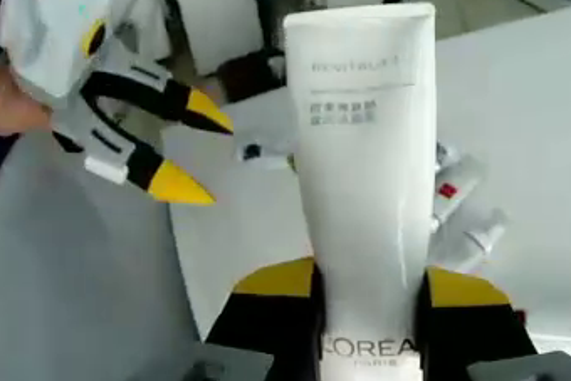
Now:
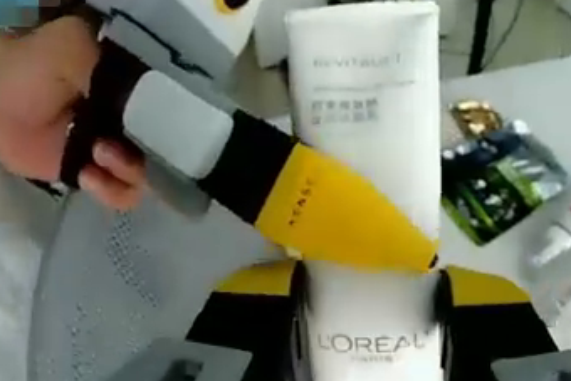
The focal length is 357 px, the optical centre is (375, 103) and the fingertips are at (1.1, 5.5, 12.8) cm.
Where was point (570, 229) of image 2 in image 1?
[436, 211]
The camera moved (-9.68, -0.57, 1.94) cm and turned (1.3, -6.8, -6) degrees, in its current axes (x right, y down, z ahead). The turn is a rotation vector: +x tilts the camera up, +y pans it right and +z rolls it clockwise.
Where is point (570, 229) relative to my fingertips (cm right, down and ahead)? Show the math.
Match in image 1: (436, 211)
Lens distortion: too large to triangulate
Depth by eye ≈ 26.2 cm
Right of the camera ≈ 16.8 cm
Down from the camera ≈ 10.9 cm
Offset = (right, down, depth) − fingertips = (16.8, 10.9, 26.2) − (1.1, 5.5, 12.8) = (15.7, 5.4, 13.4) cm
Between the fingers? no
